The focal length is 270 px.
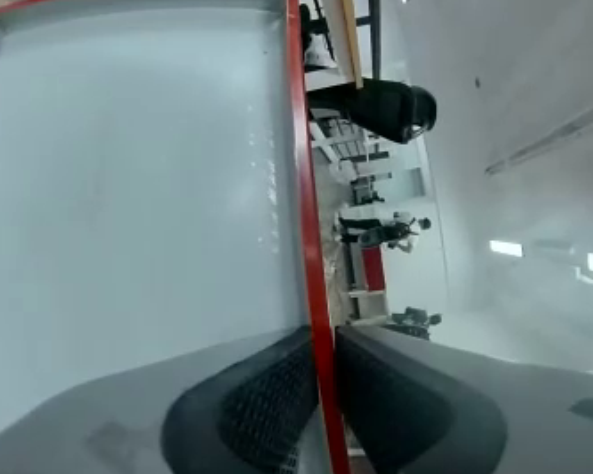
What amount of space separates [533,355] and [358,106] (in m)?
4.33

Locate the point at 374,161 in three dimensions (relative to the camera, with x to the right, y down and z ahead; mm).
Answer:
(1674, -1604, 5442)

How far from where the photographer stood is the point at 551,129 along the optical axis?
2.56 meters

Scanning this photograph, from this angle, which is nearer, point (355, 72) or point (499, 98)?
point (355, 72)

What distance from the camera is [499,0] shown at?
2484mm

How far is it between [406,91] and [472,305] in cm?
568.5

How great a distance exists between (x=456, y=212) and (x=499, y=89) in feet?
8.38

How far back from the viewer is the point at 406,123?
1.12 m

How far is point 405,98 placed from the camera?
1000mm

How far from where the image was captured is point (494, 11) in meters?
2.72

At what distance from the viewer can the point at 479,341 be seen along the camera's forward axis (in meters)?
3.82

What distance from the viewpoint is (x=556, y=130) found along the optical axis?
7.957ft

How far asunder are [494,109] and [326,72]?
489.7 centimetres

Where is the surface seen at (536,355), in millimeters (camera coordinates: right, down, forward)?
(3394, 1862, 2972)

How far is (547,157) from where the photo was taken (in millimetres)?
2814
